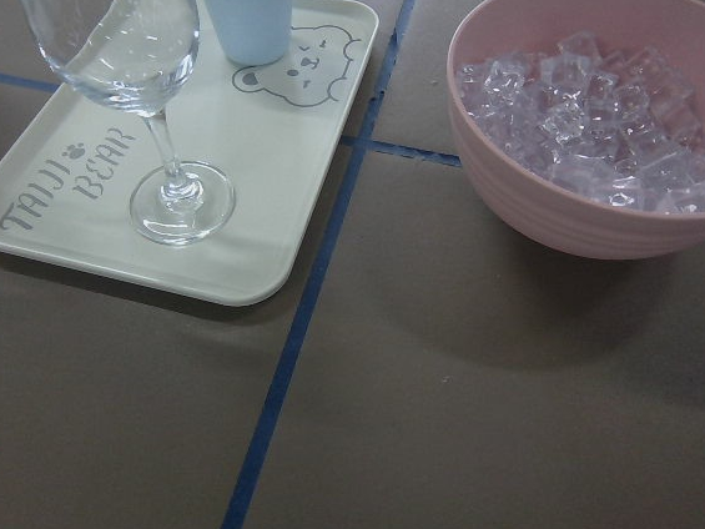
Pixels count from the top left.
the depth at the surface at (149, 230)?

I'd say 37.8 centimetres.

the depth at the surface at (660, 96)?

I'd say 38.4 centimetres.

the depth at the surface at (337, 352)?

I'd say 33.6 centimetres.

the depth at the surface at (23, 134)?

I'd say 41.6 centimetres.

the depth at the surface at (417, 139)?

I'd say 43.1 centimetres.

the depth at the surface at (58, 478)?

I'd say 29.6 centimetres.

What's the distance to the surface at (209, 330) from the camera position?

It's 34.3 centimetres away.

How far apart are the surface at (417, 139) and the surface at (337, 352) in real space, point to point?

Roughly 18.1 centimetres.

